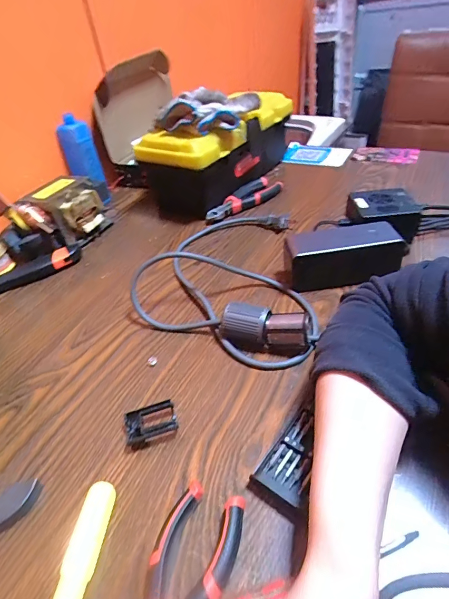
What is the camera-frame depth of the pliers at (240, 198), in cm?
61.3
